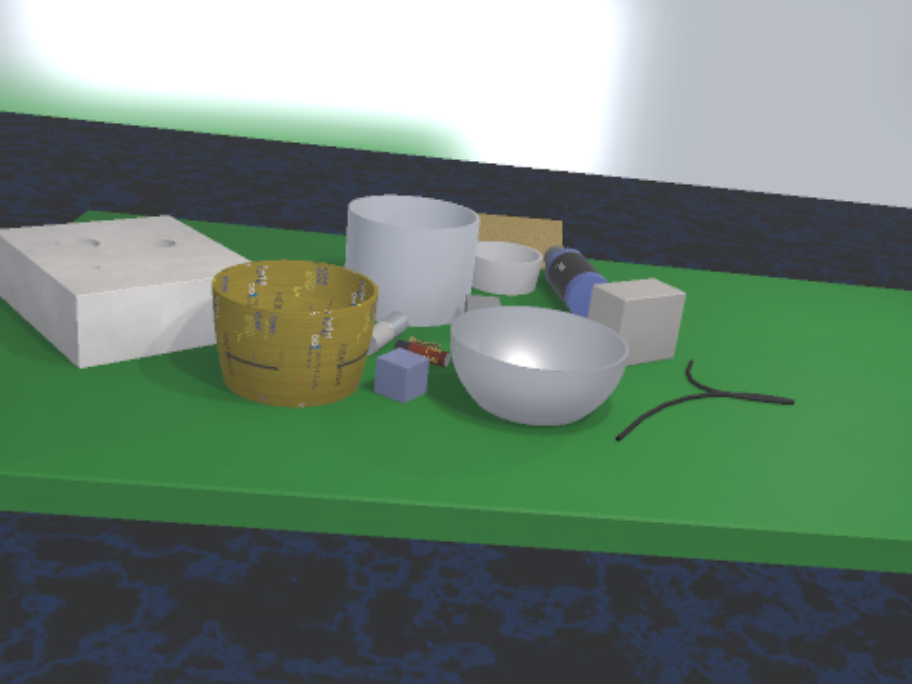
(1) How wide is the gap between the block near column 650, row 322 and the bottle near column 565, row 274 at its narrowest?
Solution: Roughly 6 centimetres
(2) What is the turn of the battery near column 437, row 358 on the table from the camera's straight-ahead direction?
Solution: Roughly 69 degrees
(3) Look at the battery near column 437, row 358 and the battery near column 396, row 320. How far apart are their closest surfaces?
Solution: Roughly 1 centimetre
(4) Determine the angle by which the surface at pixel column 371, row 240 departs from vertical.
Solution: Roughly 1 degree
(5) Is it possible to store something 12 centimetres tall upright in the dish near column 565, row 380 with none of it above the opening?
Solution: No
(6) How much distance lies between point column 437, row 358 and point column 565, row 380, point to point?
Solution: Roughly 16 centimetres
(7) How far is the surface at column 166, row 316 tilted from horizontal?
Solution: Roughly 90 degrees
